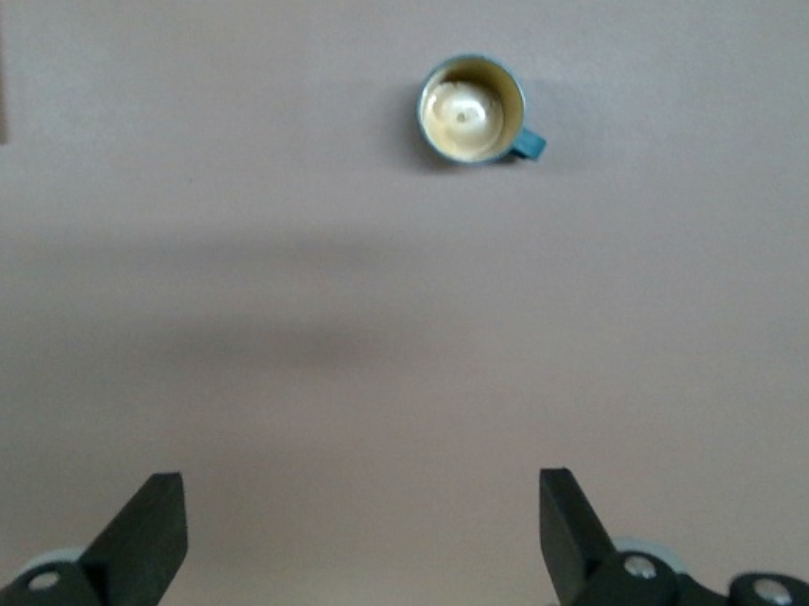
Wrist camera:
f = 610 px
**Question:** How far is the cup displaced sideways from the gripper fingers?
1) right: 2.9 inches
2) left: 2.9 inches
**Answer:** 1

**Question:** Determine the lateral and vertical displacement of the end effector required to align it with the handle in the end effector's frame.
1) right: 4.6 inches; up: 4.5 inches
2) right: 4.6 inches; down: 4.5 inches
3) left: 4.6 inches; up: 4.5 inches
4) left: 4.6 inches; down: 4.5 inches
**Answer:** 1

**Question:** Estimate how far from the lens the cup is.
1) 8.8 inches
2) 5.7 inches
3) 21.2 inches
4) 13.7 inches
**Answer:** 3

